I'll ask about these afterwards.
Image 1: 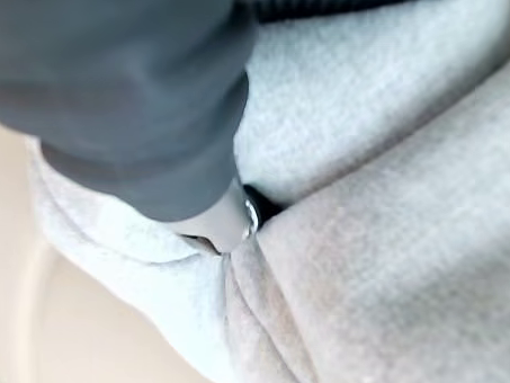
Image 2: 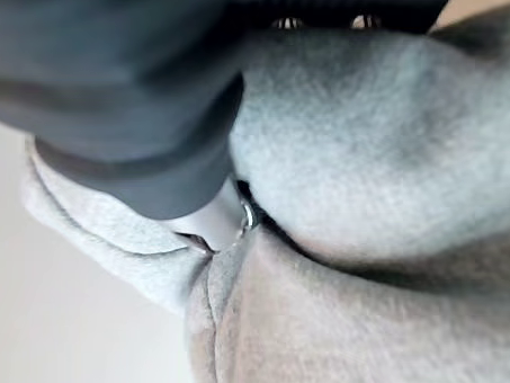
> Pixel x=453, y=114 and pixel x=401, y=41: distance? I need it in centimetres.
1.9 centimetres
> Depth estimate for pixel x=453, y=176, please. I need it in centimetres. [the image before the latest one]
8.9 centimetres
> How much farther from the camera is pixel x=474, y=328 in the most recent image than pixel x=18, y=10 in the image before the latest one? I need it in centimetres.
3.3 centimetres
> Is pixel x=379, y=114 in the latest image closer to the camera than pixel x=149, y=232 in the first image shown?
Yep
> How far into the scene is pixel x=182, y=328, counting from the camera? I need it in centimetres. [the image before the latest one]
11.7 centimetres
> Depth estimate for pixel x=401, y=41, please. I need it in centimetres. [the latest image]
7.6 centimetres
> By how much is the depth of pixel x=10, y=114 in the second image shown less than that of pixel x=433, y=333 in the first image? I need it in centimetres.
2.0 centimetres
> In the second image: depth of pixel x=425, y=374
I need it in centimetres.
7.8 centimetres
